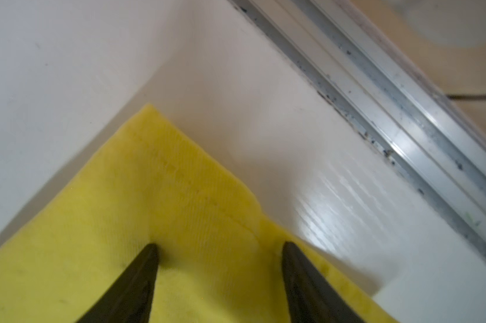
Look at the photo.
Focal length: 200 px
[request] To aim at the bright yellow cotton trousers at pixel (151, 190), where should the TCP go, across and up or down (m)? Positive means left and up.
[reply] (0.034, 0.023)
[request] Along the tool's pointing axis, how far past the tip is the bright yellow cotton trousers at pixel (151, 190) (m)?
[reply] 0.018
